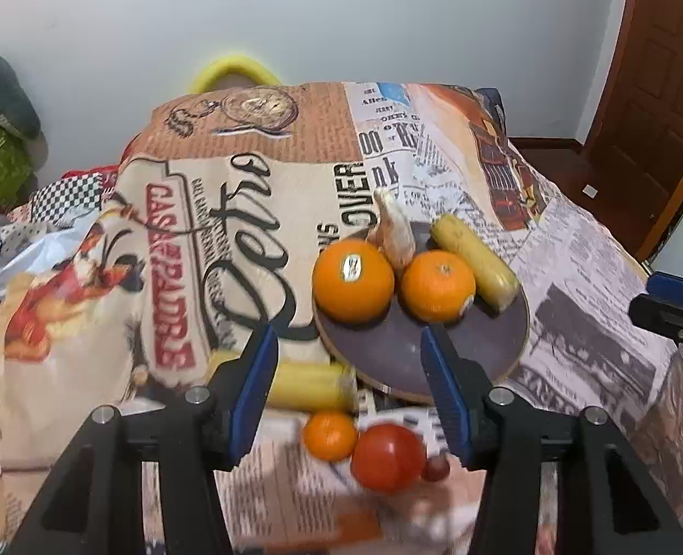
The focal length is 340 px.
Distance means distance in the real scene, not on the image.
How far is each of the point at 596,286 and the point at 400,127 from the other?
0.361 meters

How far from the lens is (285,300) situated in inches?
11.61

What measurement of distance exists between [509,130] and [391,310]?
1804 mm

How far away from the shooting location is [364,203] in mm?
396

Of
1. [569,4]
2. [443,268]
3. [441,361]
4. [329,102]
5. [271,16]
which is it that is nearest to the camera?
[441,361]

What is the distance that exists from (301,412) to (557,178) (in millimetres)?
1896

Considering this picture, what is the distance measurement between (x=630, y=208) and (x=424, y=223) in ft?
6.411

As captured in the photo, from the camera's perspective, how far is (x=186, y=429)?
0.066 m

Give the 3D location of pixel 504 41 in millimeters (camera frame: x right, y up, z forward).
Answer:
(775, 1095, 1162)

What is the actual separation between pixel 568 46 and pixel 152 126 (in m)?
2.016

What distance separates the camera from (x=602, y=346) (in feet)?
0.863

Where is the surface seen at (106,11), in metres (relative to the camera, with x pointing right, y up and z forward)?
(-0.858, 0.906, 0.679)

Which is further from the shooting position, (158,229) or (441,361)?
(158,229)

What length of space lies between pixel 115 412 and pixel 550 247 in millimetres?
425

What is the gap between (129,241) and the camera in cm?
30.6

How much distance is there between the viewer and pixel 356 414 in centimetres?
23.2

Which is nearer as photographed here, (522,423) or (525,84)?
(522,423)

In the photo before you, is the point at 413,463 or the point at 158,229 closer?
the point at 413,463

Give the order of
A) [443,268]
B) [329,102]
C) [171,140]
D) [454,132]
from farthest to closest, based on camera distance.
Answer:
1. [329,102]
2. [454,132]
3. [171,140]
4. [443,268]

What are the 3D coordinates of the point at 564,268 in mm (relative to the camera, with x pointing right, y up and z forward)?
(257, 5, 328)

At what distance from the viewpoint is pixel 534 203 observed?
0.408m

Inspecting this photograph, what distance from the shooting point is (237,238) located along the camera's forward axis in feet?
1.081

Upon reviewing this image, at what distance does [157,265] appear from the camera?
0.294 m
